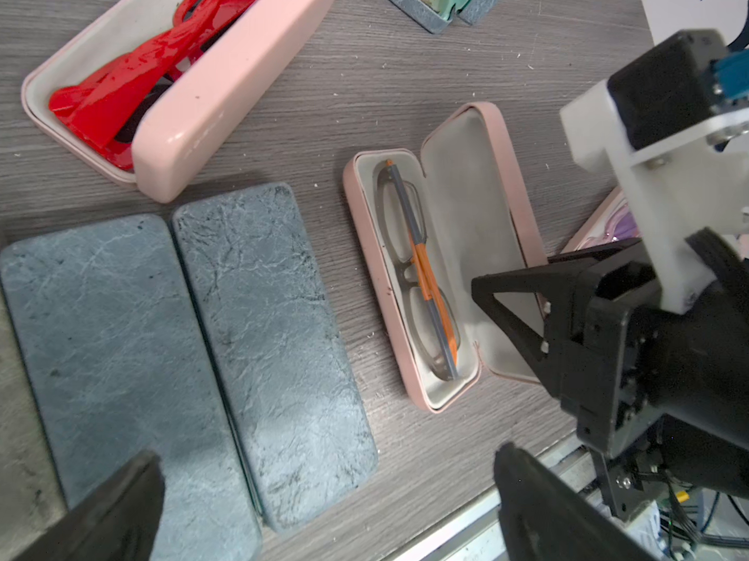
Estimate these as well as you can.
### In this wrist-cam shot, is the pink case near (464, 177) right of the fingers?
yes

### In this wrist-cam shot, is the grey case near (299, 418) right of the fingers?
no

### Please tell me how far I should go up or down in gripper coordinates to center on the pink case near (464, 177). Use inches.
up by 1.5in

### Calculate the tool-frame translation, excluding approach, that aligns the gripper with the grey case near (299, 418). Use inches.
left by 0.5in and down by 2.1in

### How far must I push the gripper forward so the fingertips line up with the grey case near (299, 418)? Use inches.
2.5in

